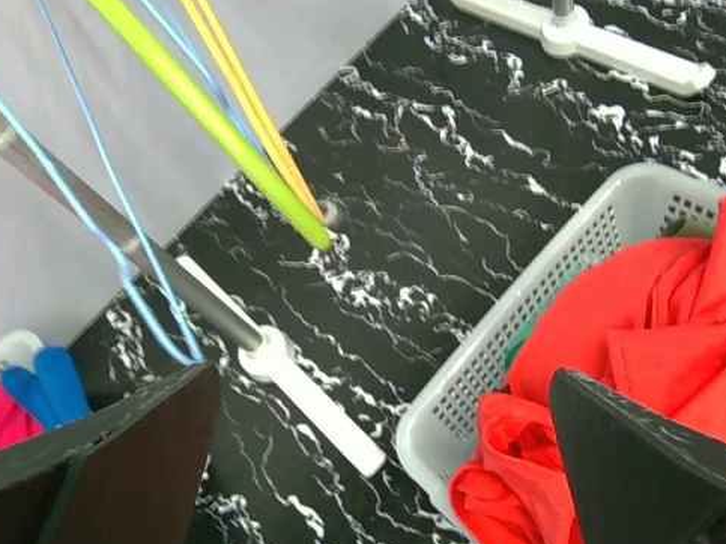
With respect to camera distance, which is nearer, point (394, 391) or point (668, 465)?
point (668, 465)

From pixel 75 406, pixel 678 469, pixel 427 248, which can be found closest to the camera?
pixel 678 469

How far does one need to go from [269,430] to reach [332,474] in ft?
0.293

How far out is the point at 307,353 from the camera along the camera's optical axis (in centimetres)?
65.9

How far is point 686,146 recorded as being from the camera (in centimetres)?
62.6

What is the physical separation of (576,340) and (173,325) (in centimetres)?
51.2

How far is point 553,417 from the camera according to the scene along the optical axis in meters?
0.144

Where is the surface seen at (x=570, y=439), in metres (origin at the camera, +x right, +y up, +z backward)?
(0.048, -0.039, -0.131)

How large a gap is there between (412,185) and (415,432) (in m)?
0.339

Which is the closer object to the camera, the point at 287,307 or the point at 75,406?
the point at 75,406

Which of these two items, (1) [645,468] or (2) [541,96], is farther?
(2) [541,96]

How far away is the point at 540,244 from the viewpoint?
62.9cm

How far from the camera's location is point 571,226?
20.12 inches

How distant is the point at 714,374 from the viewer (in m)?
0.331

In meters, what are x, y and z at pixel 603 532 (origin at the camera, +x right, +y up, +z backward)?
(0.047, -0.051, -0.109)

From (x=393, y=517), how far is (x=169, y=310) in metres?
0.386

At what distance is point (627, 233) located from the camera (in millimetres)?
556

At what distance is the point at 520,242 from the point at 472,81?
0.813ft

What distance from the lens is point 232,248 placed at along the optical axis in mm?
762

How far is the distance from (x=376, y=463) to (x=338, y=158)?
0.399 metres

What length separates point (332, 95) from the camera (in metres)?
0.828

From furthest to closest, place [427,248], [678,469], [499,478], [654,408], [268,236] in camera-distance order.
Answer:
[268,236], [427,248], [499,478], [654,408], [678,469]

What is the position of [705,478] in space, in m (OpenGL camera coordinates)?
(0.047, -0.028, -0.076)
